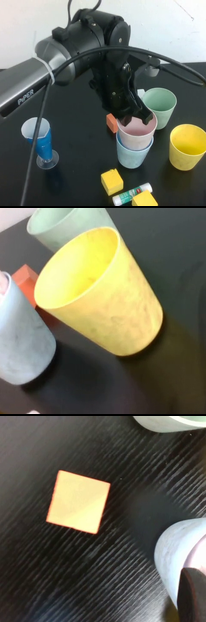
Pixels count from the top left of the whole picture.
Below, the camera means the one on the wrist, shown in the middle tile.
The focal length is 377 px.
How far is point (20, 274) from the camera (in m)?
0.440
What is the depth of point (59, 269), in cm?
30.8
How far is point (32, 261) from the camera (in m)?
0.516
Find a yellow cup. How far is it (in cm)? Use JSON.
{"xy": [98, 294], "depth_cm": 25.1}
